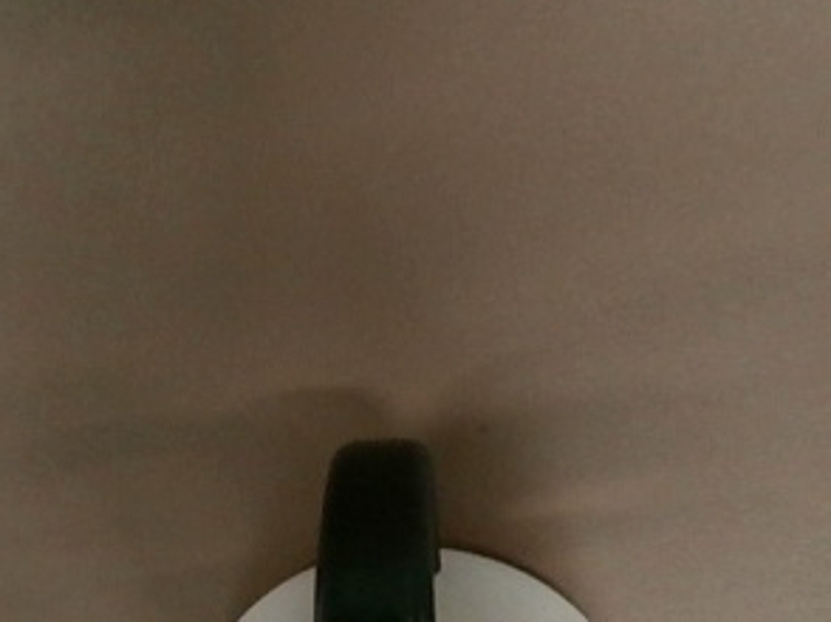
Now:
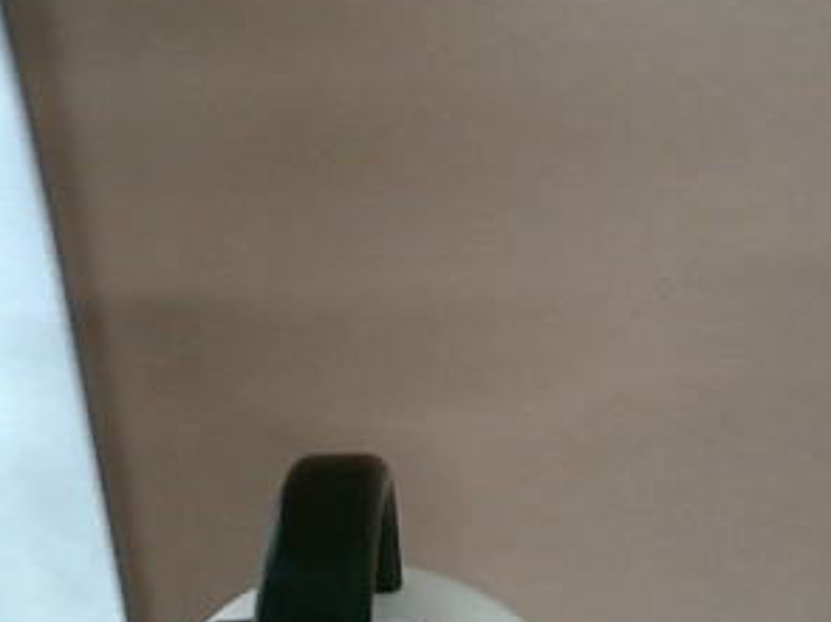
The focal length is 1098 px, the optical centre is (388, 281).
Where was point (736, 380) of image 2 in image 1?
[646, 504]
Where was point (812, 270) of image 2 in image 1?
[731, 342]
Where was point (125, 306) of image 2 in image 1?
out of view
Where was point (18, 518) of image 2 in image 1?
out of view
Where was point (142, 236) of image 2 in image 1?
out of view
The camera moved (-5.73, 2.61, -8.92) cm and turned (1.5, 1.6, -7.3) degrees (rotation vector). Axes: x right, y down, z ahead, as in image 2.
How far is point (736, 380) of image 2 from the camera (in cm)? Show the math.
In image 1: (646, 504)
Lens distortion: small
With the camera's turn undone = (646, 504) rotated by (-1.5, -1.6, 7.3) degrees = (583, 562)
Disparity in y = 562 - 380 = 182 px
Pixels from centre = 562 - 281 = 281 px
Depth = (focal length * move down - pixels from centre * move ahead) / disparity = (1098 * 2.61 - 281 * (-8.92)) / 182 = (2865.78 - (-2506.52)) / 182 = 5372.3 / 182 = 29.5 cm
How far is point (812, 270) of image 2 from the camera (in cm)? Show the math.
In image 1: (731, 342)
Lens distortion: small
With the camera's turn undone = (731, 342) rotated by (-1.5, -1.6, 7.3) degrees = (686, 411)
Disparity in y = 411 - 270 = 141 px
Pixels from centre = 411 - 281 = 130 px
Depth = (focal length * move down - pixels from centre * move ahead) / disparity = (1098 * 2.61 - 130 * (-8.92)) / 141 = (2865.78 - (-1159.6)) / 141 = 4025.38 / 141 = 28.5 cm
